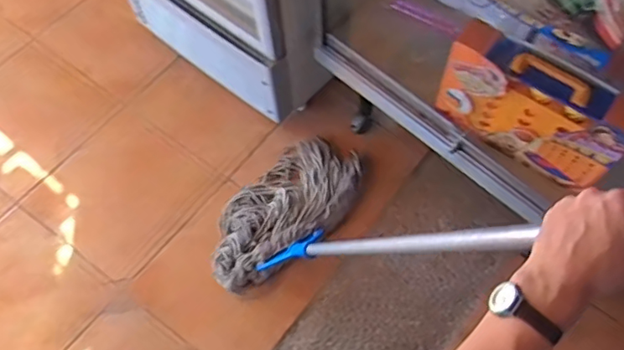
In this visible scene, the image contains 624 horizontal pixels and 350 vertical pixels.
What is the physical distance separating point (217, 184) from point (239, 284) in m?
0.30

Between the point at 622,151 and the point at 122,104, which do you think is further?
the point at 122,104

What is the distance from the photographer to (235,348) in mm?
1299

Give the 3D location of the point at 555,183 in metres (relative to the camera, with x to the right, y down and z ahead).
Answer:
(0.525, 0.019, 1.113)

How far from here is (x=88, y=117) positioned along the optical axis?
1602 millimetres

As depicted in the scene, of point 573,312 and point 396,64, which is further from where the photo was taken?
point 396,64

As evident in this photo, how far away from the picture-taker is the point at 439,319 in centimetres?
129.7

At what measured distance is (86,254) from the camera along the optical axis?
1432 millimetres

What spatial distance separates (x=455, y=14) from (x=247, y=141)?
2.156ft

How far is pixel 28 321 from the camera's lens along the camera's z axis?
4.491ft

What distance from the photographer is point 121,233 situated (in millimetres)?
1447

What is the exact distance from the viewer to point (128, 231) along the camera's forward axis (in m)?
1.45

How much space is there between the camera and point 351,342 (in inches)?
50.96

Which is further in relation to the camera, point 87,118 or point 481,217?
point 87,118

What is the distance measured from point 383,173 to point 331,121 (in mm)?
220

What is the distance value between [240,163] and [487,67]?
77.5cm

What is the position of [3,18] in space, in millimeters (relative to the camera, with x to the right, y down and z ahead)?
(-963, -488, 1839)

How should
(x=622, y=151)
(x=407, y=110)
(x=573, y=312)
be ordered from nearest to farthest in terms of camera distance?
(x=573, y=312), (x=622, y=151), (x=407, y=110)

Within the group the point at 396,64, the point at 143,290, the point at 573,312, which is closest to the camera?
the point at 573,312

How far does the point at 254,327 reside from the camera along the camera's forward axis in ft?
4.34

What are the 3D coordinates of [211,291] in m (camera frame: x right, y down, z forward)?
(-0.248, 0.297, 1.371)

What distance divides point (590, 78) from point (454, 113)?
11.44 inches

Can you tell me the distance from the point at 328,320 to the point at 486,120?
2.011 feet
